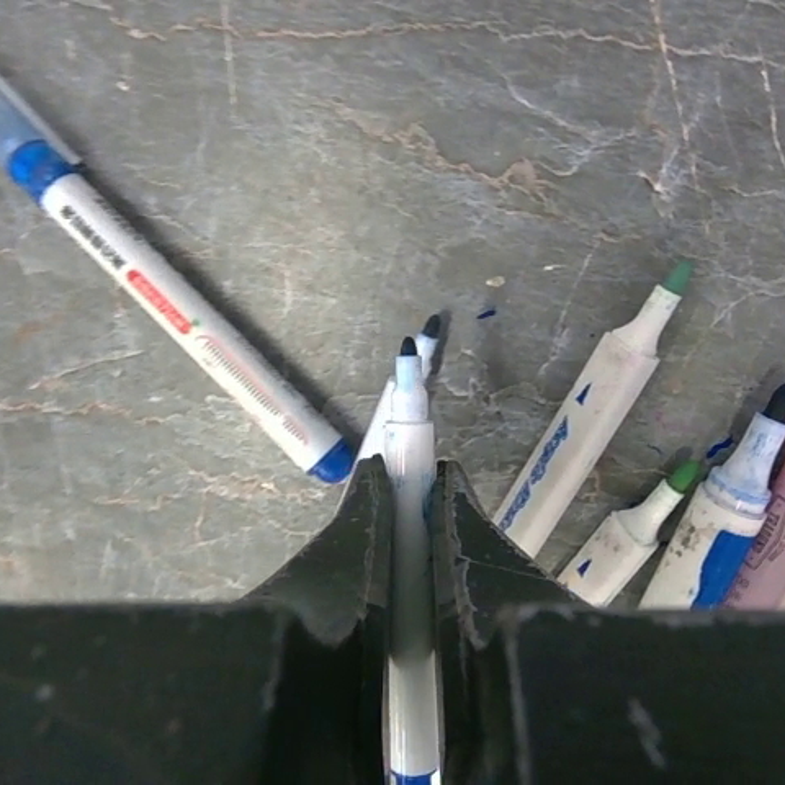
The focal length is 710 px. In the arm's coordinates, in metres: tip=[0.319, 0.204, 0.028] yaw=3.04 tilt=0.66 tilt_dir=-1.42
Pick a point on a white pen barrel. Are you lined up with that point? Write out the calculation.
White pen barrel: at (185, 314)
Where the gripper would land if lowered vertically: (433, 446)
Gap right in the picture ≈ -0.054 m
Gap up in the picture ≈ 0.031 m
Picture right, in the arm's axes = (cos(yaw), sin(yaw)) = (cos(3.04), sin(3.04)) = (-0.995, 0.101)
Picture up, in the arm's axes = (-sin(yaw), cos(yaw)) = (-0.101, -0.995)
Move = gap right × picture right + gap up × picture up = -0.054 × (-0.995, 0.101) + 0.031 × (-0.101, -0.995) = (0.051, -0.036) m
Goal = tip + move = (0.319, 0.204) + (0.051, -0.036) = (0.370, 0.168) m
Distance to move = √(0.051² + (-0.036)²) = 0.062 m
Lined up (within 0.02 m)? 0.062 ≥ 0.02, so no
